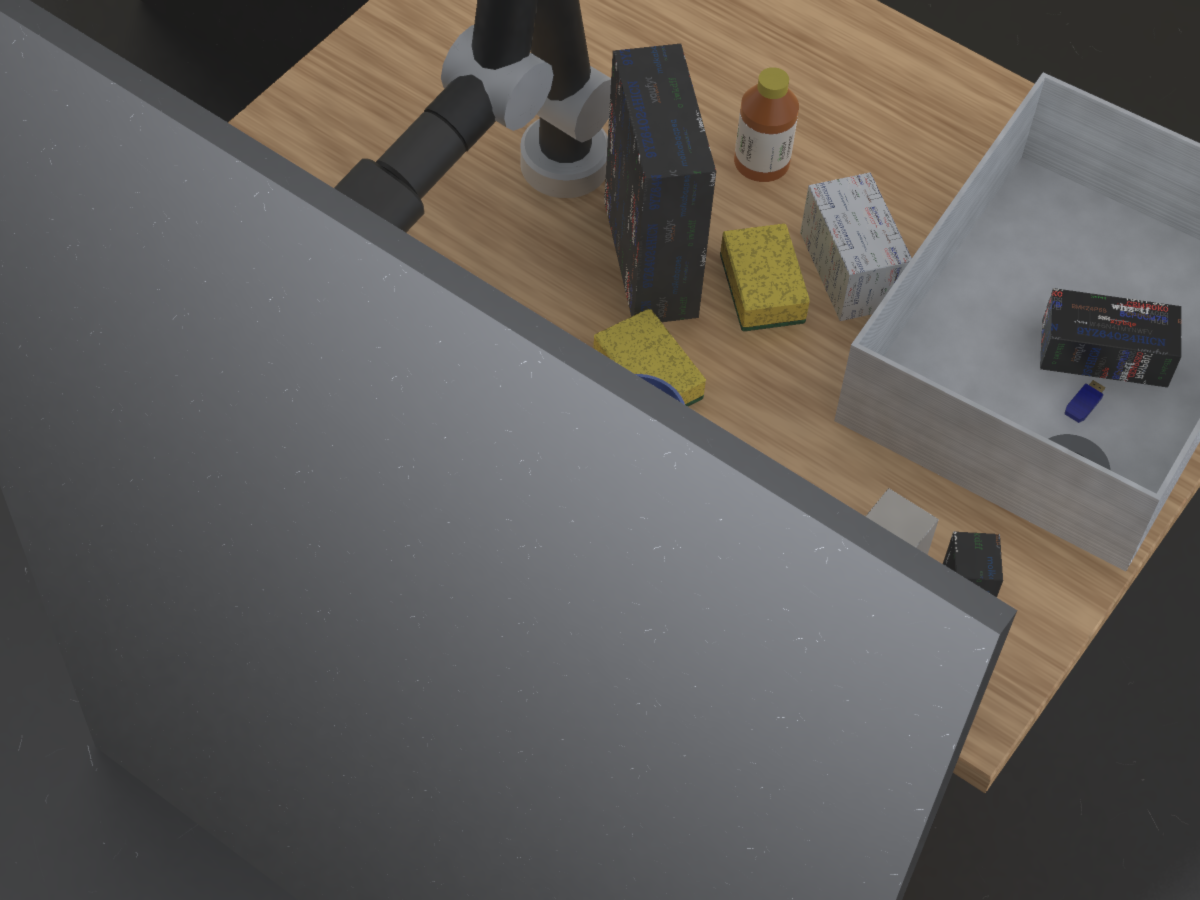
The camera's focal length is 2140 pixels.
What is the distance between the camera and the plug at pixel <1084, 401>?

2.02 m.

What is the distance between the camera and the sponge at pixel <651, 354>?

2.01 m.

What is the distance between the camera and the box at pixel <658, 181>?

1.89 m.

